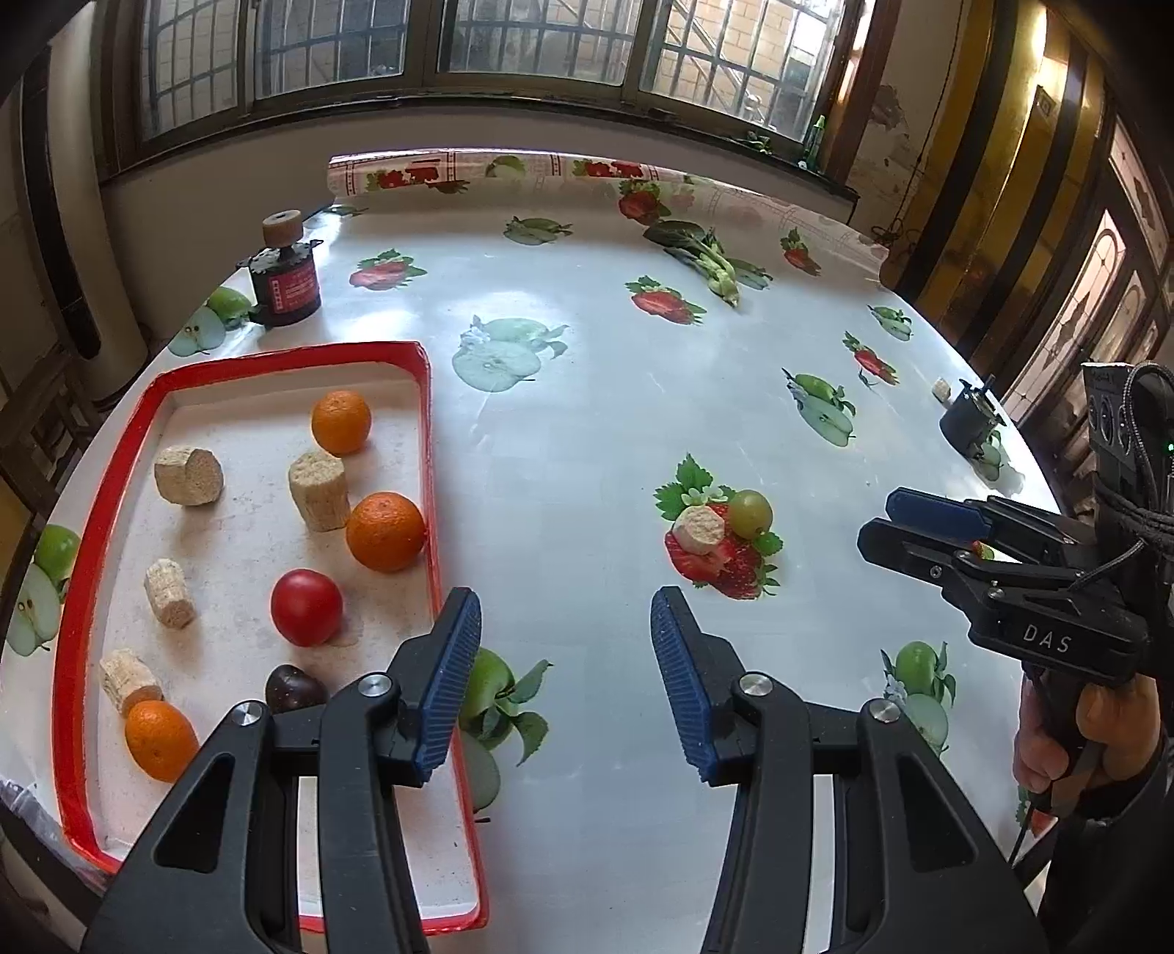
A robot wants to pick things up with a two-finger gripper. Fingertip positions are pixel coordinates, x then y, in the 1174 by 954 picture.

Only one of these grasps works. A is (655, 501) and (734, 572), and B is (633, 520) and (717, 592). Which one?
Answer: A

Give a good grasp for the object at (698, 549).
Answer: [[659, 511], [729, 561]]

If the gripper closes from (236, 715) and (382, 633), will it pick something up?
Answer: No

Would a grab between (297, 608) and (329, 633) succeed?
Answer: No

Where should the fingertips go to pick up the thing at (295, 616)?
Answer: [[274, 660], [358, 578]]

